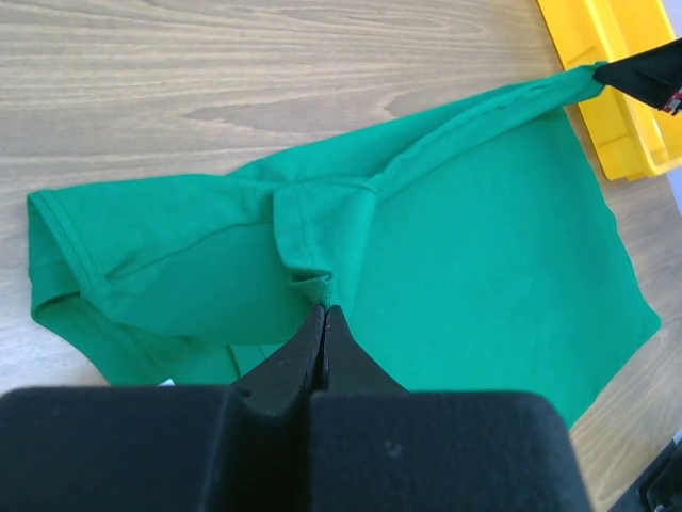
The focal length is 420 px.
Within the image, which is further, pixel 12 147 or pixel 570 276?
pixel 570 276

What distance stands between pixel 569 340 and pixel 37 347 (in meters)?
0.49

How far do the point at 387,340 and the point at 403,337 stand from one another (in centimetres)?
1.7

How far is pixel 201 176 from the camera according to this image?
0.950 feet

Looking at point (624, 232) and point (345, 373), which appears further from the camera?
point (624, 232)

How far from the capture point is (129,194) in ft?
0.87

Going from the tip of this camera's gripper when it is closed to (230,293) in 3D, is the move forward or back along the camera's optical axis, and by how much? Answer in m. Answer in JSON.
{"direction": "forward", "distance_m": 0.125}

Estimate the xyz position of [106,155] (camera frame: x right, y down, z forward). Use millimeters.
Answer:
(-156, -70, 270)

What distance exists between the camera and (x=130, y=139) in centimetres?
28.0

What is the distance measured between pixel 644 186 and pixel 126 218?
72.8 cm

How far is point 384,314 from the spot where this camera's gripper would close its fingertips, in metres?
0.21

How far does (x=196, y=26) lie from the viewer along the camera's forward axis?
0.32 m

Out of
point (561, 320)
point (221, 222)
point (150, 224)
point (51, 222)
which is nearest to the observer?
point (51, 222)

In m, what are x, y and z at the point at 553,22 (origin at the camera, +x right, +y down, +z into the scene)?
(0.294, -0.336, 0.579)

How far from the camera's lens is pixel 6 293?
0.754 ft

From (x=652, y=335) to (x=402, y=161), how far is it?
0.45 metres

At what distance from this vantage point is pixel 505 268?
17.27 inches

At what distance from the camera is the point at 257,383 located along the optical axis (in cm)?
8.0

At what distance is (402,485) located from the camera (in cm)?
2.9

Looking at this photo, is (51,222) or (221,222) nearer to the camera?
(51,222)

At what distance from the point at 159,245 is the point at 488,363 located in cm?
30.9

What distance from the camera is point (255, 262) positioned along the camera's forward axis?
0.29 metres

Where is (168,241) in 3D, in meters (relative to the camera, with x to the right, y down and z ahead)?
(-0.113, -0.013, 0.267)

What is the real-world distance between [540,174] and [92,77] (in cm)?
47.1

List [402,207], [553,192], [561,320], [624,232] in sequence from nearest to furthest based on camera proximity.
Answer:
[402,207], [561,320], [553,192], [624,232]

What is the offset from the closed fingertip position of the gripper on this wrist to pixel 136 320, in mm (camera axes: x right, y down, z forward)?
(-118, 19, 98)

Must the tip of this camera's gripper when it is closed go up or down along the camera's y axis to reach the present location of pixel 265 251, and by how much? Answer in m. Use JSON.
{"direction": "up", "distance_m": 0.024}
